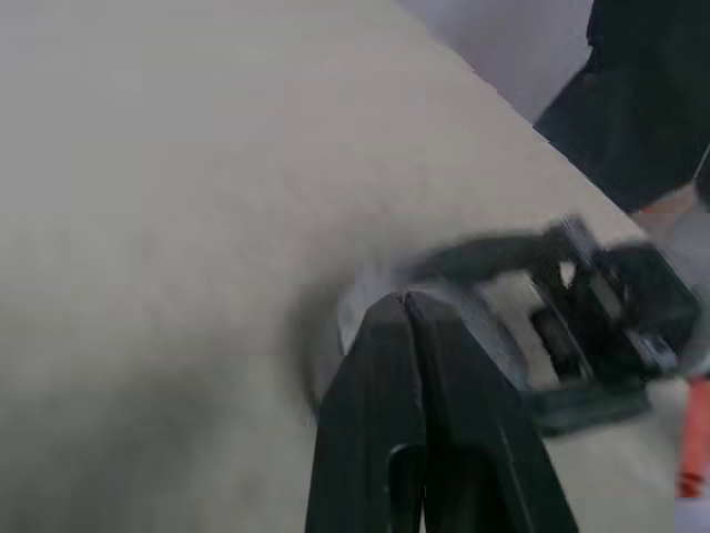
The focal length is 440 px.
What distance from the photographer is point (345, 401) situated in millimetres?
67

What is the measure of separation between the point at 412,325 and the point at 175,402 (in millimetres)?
103

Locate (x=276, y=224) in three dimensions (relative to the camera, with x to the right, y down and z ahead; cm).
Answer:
(-4.0, -2.3, 22.6)

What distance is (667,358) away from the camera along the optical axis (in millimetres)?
165

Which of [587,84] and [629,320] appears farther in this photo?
[587,84]

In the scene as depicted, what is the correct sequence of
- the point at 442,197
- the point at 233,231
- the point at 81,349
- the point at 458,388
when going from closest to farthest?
the point at 458,388 < the point at 81,349 < the point at 233,231 < the point at 442,197

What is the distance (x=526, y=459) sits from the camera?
2.28 inches

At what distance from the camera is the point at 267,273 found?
0.202 meters

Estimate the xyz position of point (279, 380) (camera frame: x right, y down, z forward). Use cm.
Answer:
(-2.9, 4.3, 16.9)

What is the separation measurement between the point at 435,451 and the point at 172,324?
5.17 inches

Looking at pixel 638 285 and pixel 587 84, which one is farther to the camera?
pixel 587 84

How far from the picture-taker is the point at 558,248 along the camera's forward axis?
196 millimetres

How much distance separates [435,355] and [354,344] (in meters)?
0.017

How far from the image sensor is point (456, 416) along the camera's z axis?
0.060 m

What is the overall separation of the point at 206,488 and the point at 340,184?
19.3 cm

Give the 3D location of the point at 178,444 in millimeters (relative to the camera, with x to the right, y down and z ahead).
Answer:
(-56, 56, 138)

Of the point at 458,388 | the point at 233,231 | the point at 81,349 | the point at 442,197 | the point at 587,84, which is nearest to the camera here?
the point at 458,388

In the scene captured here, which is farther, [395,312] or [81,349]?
[81,349]

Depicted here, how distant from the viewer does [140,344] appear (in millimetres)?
154

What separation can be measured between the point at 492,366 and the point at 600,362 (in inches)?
5.48

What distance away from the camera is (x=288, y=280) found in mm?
205

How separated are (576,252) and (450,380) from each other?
150mm

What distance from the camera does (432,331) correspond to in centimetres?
7.4
